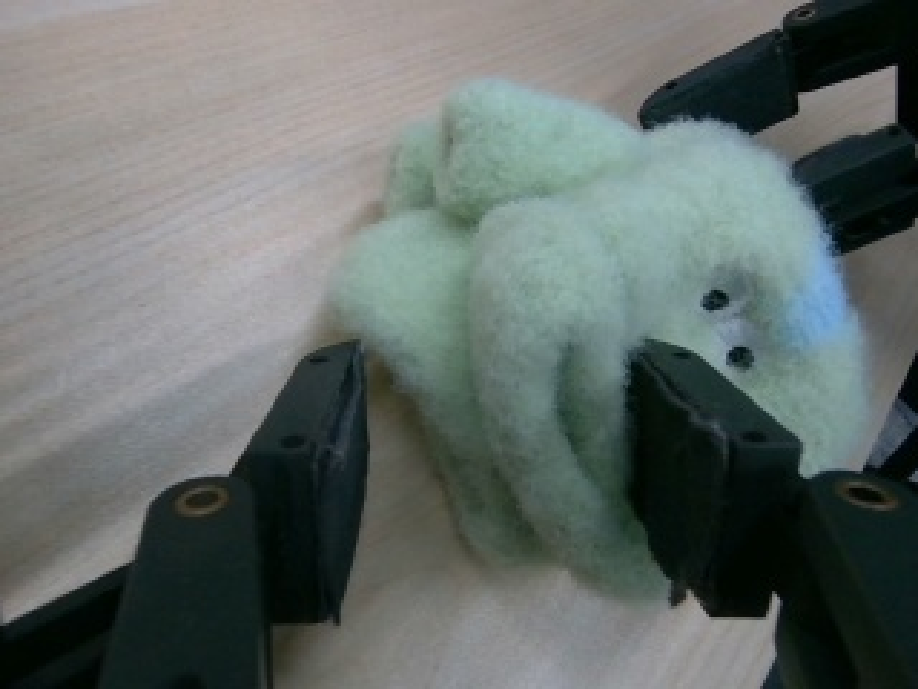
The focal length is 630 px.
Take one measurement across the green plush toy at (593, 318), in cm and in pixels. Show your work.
Real span ≈ 7.6 cm
Edge pixels: (422, 415), (807, 199)
Apparent span = sqrt((807 - 422)^2 + (415 - 199)^2) = 441 px
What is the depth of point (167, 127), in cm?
12.0
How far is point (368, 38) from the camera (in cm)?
15.4
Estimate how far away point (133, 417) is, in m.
0.098
